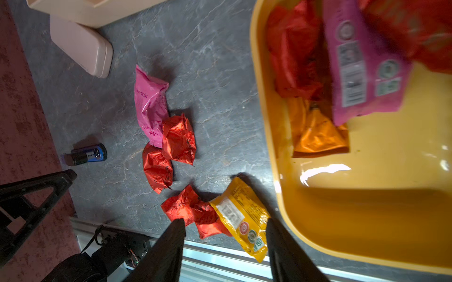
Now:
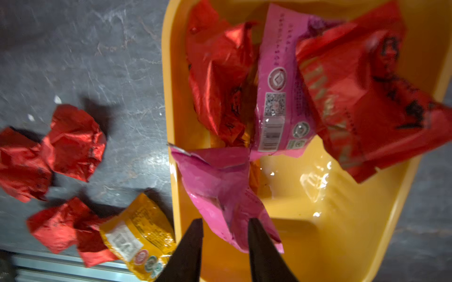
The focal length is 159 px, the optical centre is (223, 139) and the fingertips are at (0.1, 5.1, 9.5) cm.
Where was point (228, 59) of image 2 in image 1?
[298, 25]
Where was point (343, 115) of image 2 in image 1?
[437, 23]
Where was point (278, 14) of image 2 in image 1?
out of view
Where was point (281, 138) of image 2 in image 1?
[367, 84]
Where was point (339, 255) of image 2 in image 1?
out of view
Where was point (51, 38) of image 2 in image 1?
[171, 77]
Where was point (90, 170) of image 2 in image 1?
[192, 156]
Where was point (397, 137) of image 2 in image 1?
out of view
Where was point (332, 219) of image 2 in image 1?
out of view
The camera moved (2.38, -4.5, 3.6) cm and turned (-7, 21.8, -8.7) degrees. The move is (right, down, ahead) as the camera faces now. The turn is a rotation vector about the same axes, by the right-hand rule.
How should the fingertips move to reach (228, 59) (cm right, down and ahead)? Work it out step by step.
Match in image 1: (298, 25)
Lens distortion: small, but non-square pixels can throw off triangulation
Depth by eye: about 9.0 cm
Right of the camera: about 0.3 cm
Down from the camera: about -4.2 cm
From the fingertips = (right, down, depth) - fingertips = (0.3, -4.2, 9.0) - (0.1, 5.1, 9.5) = (0.2, -9.3, -0.5) cm
Would closing now pinch that exact spot? no
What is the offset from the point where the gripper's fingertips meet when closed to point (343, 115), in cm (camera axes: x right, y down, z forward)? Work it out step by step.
Match in image 1: (437, 23)
Lens distortion: small, but non-square pixels can throw off triangulation
Depth by eye: about 9.7 cm
Right of the camera: about 7.3 cm
Down from the camera: about -1.3 cm
From the fingertips = (right, down, depth) - fingertips = (7.3, -1.3, 9.7) - (0.1, 5.1, 9.5) = (7.2, -6.4, 0.2) cm
Would closing now pinch that exact spot? no
